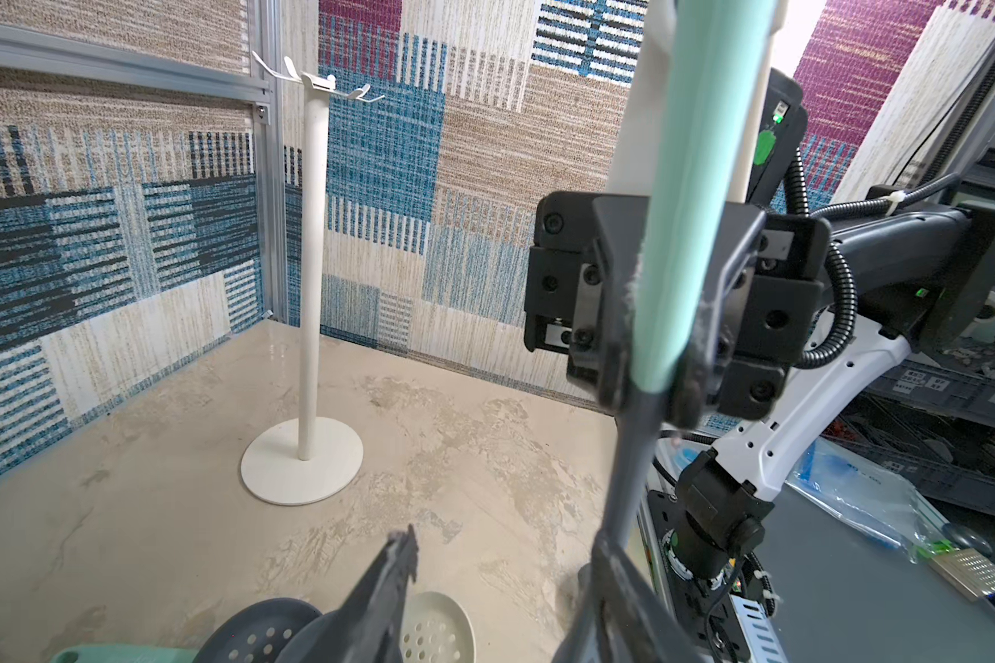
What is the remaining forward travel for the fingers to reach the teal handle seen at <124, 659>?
Close to 0.091 metres.
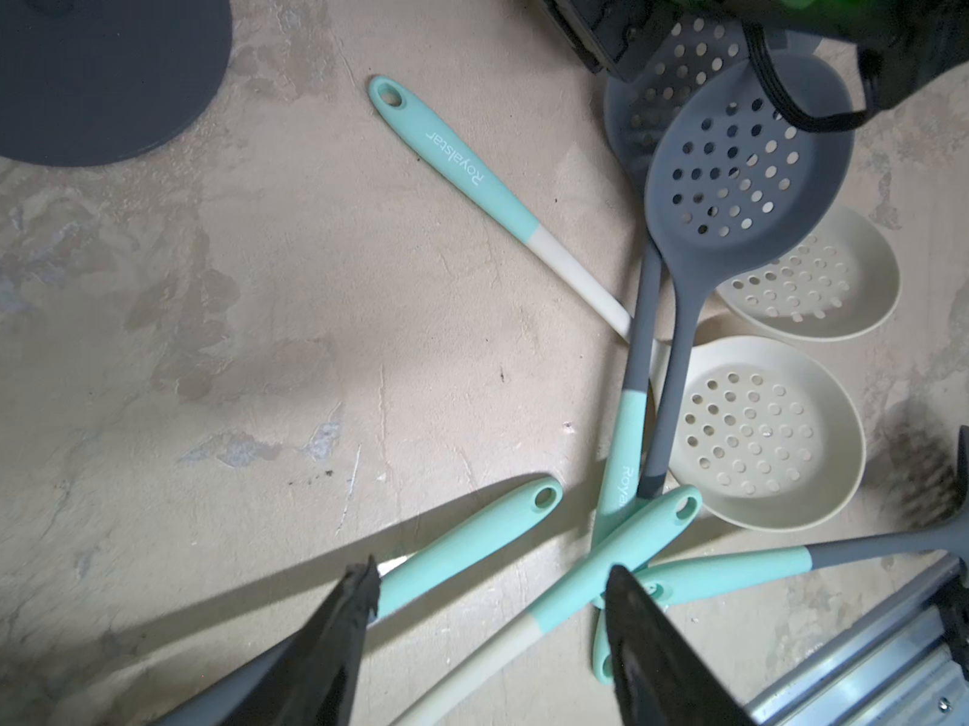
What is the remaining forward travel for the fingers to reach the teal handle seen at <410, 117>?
Close to 0.172 metres.
